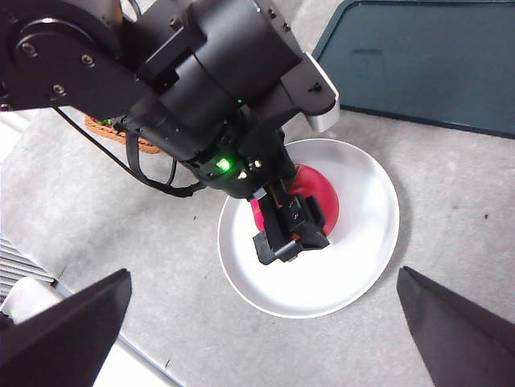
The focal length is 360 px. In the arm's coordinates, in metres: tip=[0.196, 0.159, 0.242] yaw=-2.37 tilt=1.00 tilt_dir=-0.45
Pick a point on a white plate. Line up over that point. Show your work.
White plate: pixel (317, 284)
Where the gripper would land: (391, 358)
Error right in the image ≈ -0.053 m
Error up in the image ≈ 0.064 m
Image right, in the arm's axes = (cos(yaw), sin(yaw)) = (cos(-2.37), sin(-2.37)) = (-0.717, -0.697)
Image up, in the arm's axes = (-sin(yaw), cos(yaw)) = (0.697, -0.717)
Move = error right × image right + error up × image up = -0.053 × (-0.717, -0.697) + 0.064 × (0.697, -0.717) = (0.083, -0.009) m
Goal = tip + move = (0.196, 0.159) + (0.083, -0.009) = (0.279, 0.150) m
Distance to move = √(0.083² + (-0.009)²) = 0.083 m
Already lined up (within 0.02 m)? 0.083 ≥ 0.02, so no
